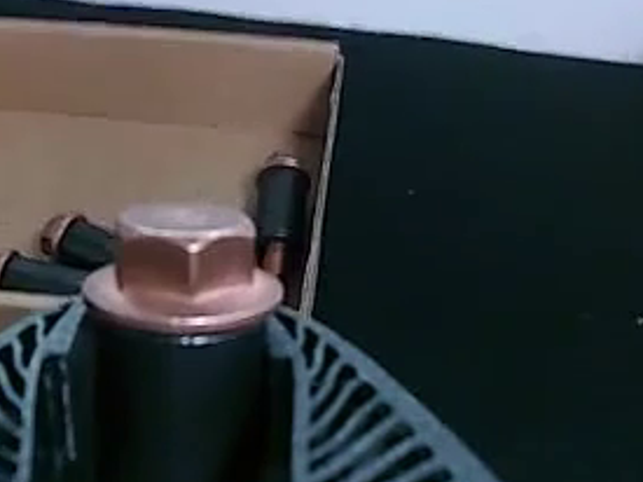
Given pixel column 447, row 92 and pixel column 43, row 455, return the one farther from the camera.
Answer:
pixel column 447, row 92
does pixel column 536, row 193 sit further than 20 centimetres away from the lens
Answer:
Yes.
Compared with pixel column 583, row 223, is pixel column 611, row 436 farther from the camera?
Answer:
No.
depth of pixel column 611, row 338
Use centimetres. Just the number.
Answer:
36.0
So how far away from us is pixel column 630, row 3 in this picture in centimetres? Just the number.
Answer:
48.7
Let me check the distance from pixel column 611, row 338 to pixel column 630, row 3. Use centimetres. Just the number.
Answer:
19.4
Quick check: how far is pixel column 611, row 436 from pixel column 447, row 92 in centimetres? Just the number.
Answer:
18.8
